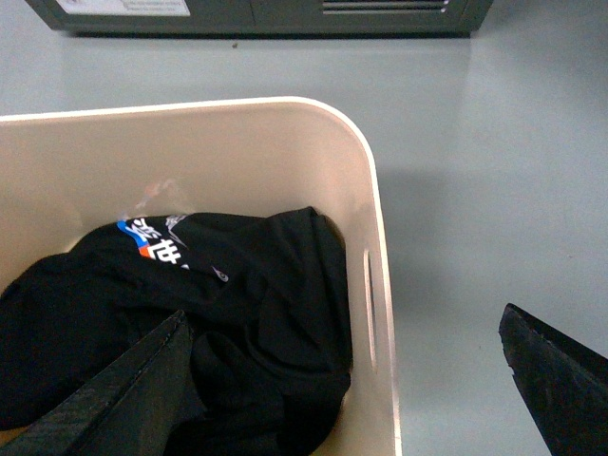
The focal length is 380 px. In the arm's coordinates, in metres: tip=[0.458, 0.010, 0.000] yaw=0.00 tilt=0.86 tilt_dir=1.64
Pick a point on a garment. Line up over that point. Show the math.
Garment: at (237, 303)
Going straight down, the gripper lands at: (332, 349)
Offset right in the picture ≈ -0.094 m
Offset up in the picture ≈ 0.043 m
Picture right, in the arm's axes = (cos(yaw), sin(yaw)) = (cos(0.00), sin(0.00)) = (1.000, 0.000)
Picture up, in the arm's axes = (-sin(yaw), cos(yaw)) = (0.000, 1.000)
Move = offset right × picture right + offset up × picture up = -0.094 × (1.000, 0.000) + 0.043 × (0.000, 1.000) = (-0.094, 0.043) m
New position = tip + move = (0.458, 0.010) + (-0.094, 0.043) = (0.364, 0.053) m
Distance to move = √((-0.094)² + 0.043²) = 0.103 m
Lined up before moving (within 0.02 m)? 0.103 ≥ 0.02, so no
